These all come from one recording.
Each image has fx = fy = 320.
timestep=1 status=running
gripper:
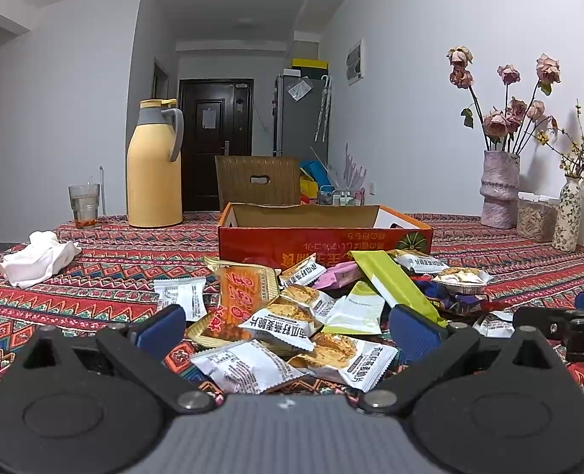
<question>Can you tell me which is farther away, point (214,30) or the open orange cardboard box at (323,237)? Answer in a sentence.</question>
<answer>Between point (214,30) and the open orange cardboard box at (323,237), the object deeper in the scene is point (214,30).</answer>
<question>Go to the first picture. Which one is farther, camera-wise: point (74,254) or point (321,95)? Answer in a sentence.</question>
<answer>Of point (74,254) and point (321,95), the one with the larger depth is point (321,95).</answer>
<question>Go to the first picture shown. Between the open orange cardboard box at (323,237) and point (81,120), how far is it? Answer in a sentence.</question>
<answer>From point (81,120) to the open orange cardboard box at (323,237) it is 2.98 m.</answer>
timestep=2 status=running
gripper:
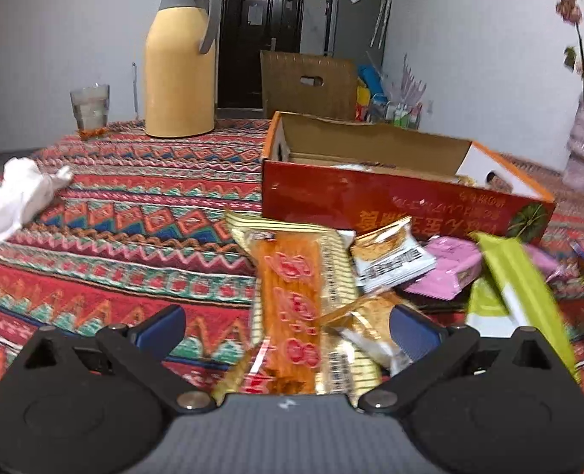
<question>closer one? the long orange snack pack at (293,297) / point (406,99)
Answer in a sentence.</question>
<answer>Looking at the long orange snack pack at (293,297) and point (406,99), what sits nearer the lens is the long orange snack pack at (293,297).</answer>
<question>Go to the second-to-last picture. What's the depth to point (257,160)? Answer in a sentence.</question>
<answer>From where the picture was taken, point (257,160) is about 1.42 m away.</answer>
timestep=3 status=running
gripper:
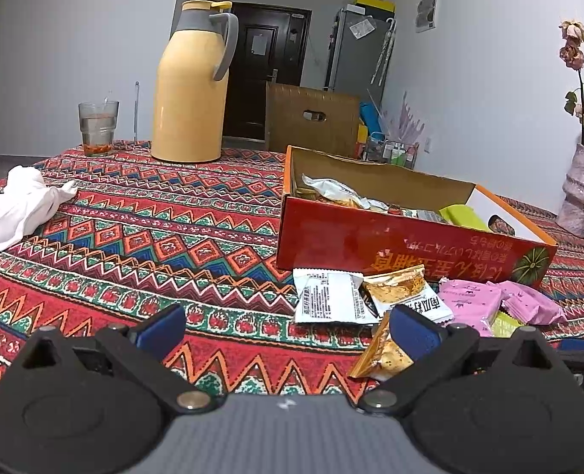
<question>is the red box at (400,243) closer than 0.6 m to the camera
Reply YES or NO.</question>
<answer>YES</answer>
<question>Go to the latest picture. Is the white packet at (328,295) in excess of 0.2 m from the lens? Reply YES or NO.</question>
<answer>YES</answer>
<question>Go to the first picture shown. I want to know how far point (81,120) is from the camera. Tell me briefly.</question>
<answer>The image puts point (81,120) at a depth of 2.37 m.</answer>
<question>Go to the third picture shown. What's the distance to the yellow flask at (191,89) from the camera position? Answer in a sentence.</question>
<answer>The distance between the lens and the yellow flask at (191,89) is 0.49 m.</answer>
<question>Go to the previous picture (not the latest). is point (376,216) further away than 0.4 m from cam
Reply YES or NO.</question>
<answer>NO</answer>
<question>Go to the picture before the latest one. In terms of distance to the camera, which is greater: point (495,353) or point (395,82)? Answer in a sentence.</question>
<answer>Between point (395,82) and point (495,353), the one that lies farther from the camera is point (395,82).</answer>
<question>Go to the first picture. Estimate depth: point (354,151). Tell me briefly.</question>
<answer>Point (354,151) sits 2.55 m from the camera.</answer>
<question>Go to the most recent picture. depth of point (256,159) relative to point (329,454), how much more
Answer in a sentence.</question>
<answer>Point (256,159) is more remote from the camera than point (329,454) by 0.59 m.</answer>
